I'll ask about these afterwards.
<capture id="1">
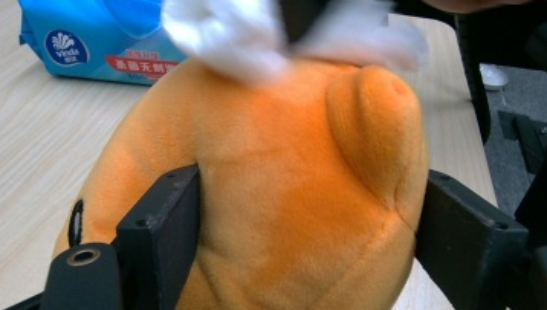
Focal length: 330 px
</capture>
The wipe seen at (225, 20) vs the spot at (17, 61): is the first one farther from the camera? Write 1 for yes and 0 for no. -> 0
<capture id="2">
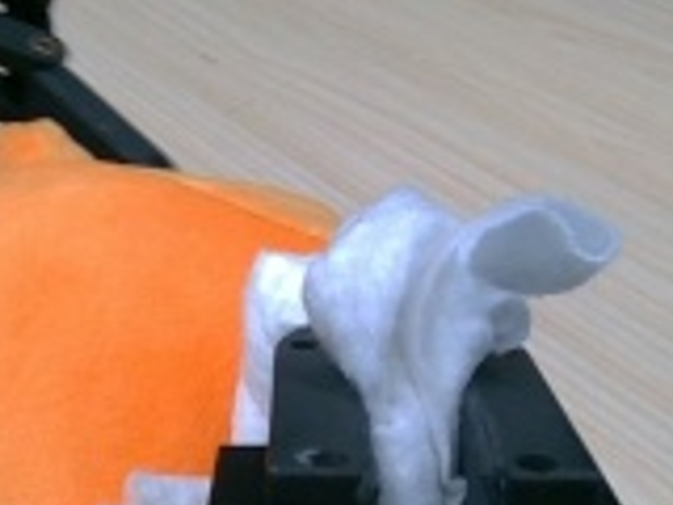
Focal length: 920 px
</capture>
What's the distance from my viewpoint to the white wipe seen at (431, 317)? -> about 9.1 centimeters
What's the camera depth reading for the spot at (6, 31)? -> about 19.1 centimeters
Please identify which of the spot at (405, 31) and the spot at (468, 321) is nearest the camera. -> the spot at (468, 321)
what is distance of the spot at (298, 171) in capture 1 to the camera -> about 7.8 centimeters
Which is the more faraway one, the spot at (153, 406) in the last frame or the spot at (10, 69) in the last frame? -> the spot at (10, 69) in the last frame
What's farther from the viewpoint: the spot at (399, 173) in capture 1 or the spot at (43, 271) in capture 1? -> the spot at (43, 271) in capture 1
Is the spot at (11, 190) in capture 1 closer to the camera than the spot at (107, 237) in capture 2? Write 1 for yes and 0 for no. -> 0
